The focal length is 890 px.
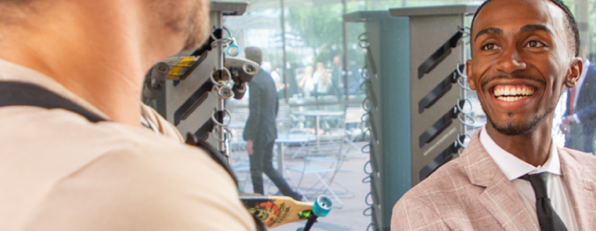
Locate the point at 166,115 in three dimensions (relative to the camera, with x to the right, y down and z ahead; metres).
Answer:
(-0.46, 0.00, 3.33)

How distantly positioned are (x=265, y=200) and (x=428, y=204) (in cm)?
38

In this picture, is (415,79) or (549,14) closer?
(549,14)

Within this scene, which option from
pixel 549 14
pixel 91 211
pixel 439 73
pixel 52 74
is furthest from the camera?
pixel 439 73

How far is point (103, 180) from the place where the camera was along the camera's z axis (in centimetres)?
52

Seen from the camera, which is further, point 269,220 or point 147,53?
point 269,220

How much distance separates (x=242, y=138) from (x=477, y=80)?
8.26 ft

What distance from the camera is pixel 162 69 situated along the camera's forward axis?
127 inches

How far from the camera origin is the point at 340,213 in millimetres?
4197

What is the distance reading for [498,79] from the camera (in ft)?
5.38

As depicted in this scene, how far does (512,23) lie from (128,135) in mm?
1244

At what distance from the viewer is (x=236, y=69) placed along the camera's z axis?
3491mm

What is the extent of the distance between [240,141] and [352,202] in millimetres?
601

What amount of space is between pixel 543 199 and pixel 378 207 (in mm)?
2732

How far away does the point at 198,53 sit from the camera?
3.38 meters

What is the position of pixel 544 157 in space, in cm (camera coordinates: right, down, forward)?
(46, 8, 163)

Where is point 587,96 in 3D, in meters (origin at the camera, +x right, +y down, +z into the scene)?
(1.58, -0.11, 4.72)

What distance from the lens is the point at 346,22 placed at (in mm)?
4277

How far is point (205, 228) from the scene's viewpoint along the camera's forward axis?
527mm

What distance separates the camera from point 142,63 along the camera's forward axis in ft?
2.37

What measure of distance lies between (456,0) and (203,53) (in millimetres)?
1596

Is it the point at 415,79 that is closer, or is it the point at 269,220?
the point at 269,220

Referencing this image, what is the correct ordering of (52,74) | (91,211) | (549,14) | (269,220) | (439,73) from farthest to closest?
(439,73) → (549,14) → (269,220) → (52,74) → (91,211)
